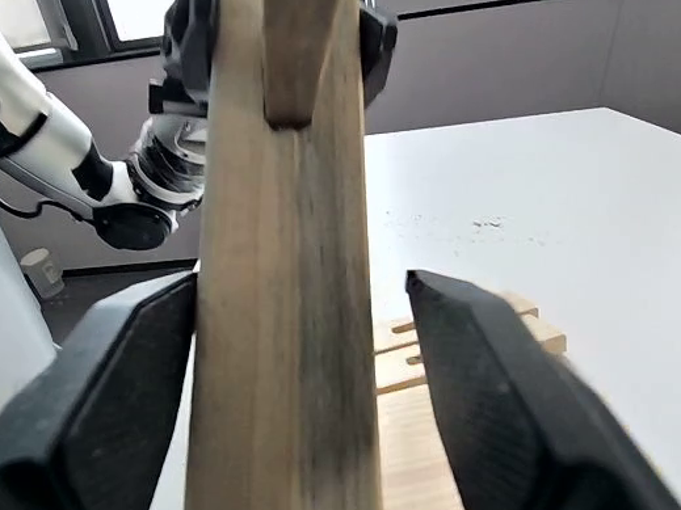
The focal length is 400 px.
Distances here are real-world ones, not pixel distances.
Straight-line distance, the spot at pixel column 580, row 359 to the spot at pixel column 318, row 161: 0.304m.
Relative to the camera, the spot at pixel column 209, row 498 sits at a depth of 0.076m.
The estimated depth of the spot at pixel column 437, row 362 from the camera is 0.090m.
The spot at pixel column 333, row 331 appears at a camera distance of 0.088m.
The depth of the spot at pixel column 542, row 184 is 0.578m.
